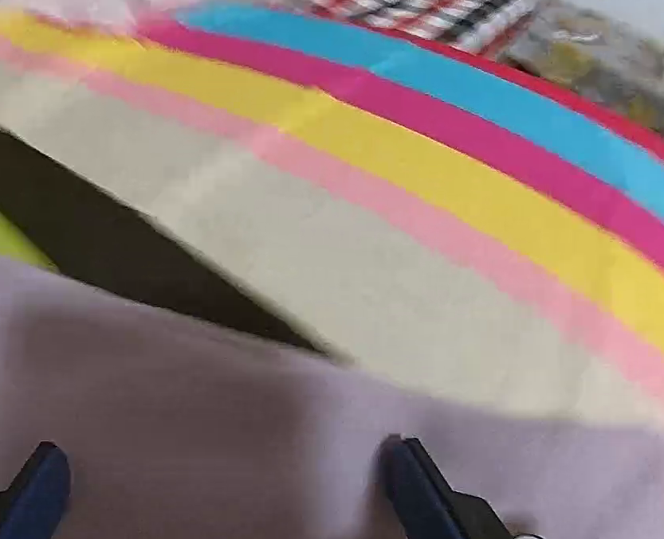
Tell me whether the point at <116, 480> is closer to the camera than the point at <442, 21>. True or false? True.
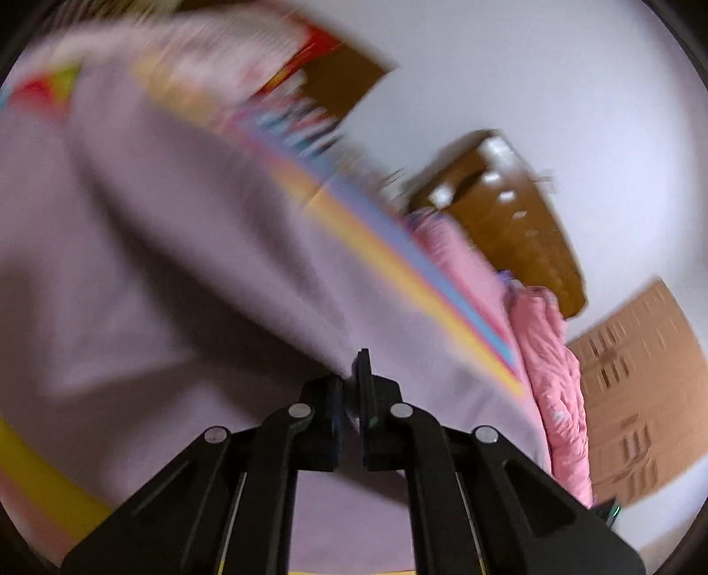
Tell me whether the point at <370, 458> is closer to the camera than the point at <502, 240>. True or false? True.
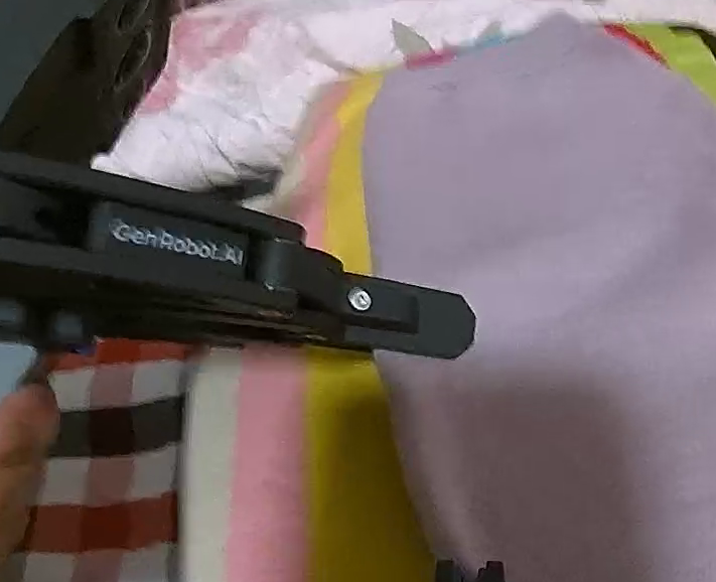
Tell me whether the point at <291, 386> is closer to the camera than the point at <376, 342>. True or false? False.
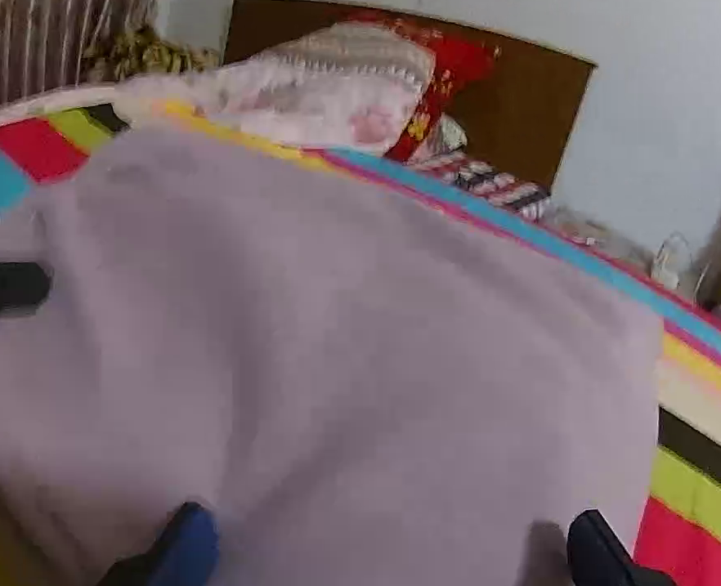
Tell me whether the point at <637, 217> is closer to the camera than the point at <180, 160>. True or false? False.
